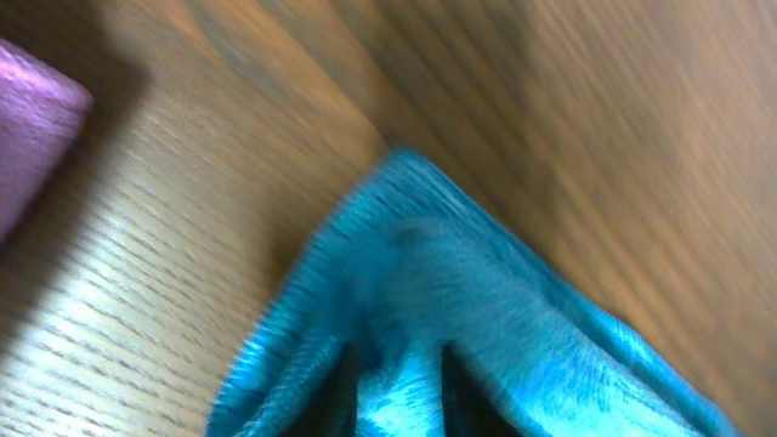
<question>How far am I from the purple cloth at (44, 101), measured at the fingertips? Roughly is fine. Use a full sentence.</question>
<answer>The gap from the gripper tips to the purple cloth at (44, 101) is around 9 cm.</answer>
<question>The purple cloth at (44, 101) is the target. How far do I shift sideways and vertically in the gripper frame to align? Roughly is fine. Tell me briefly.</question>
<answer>Move 7 cm to the left and 6 cm up.</answer>
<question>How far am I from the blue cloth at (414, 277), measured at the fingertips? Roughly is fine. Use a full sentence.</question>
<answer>The gap from the gripper tips to the blue cloth at (414, 277) is around 5 cm.</answer>
